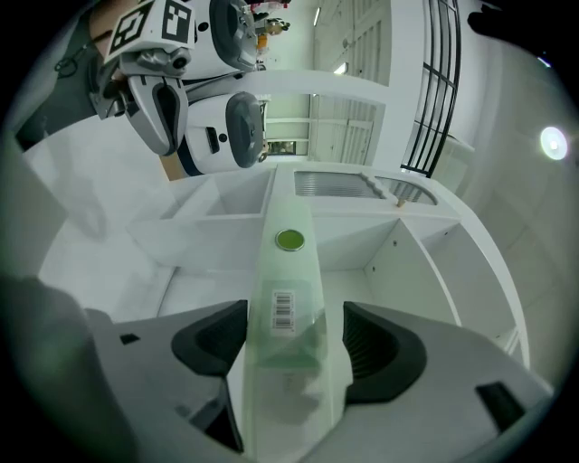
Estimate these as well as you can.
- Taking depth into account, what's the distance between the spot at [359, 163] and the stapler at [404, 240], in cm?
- Not visible.
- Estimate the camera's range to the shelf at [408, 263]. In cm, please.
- About 24.9 centimetres.
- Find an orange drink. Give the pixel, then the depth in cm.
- Can't see any orange drink.
